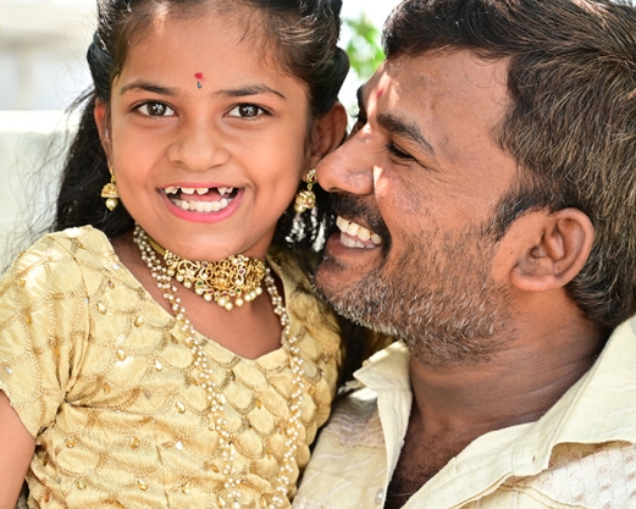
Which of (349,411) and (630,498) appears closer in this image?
(630,498)

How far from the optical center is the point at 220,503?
2.32 metres

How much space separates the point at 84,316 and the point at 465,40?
104cm

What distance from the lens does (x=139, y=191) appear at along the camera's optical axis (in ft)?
7.81

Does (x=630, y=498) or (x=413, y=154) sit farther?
(x=413, y=154)

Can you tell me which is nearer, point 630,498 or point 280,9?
point 630,498

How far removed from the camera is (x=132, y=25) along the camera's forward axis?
241cm

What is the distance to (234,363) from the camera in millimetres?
2427

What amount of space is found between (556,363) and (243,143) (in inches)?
35.5

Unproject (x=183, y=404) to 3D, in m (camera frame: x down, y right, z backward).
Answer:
(0.32, -0.29, -2.30)

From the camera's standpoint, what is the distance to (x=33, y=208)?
3020 mm

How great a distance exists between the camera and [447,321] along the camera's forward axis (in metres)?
2.44

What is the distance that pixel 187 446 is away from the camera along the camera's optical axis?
2.31 m

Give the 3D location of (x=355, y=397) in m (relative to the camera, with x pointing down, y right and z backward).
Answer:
(0.39, 0.10, -2.86)

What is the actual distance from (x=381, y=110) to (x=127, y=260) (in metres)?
0.69

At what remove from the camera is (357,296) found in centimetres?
243

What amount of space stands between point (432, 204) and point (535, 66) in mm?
387

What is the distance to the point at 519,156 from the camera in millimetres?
2399

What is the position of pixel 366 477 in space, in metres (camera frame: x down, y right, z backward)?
(0.52, 0.11, -2.46)

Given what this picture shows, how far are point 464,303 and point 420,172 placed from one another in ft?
1.05

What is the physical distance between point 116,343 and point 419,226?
28.5 inches
